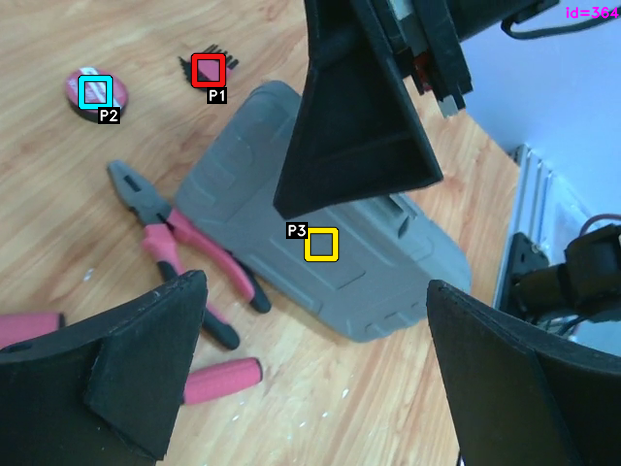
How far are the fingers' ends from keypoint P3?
11.0cm
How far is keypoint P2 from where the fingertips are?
25.6cm
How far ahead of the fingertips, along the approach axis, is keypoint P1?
27.0cm
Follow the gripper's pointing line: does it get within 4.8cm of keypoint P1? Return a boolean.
false
